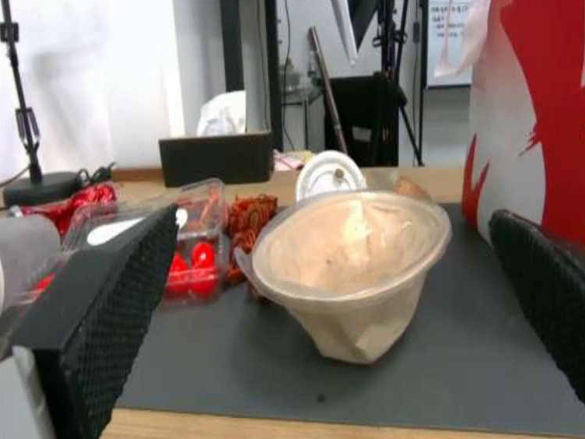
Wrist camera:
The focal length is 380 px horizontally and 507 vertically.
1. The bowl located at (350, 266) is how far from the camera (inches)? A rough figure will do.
14 inches
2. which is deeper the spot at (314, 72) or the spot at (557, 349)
The spot at (314, 72)
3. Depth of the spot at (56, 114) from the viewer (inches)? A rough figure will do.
37 inches
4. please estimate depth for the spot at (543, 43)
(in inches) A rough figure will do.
12 inches
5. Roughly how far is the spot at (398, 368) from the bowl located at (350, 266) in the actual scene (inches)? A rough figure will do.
4 inches
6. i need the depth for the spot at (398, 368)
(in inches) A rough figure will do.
11 inches
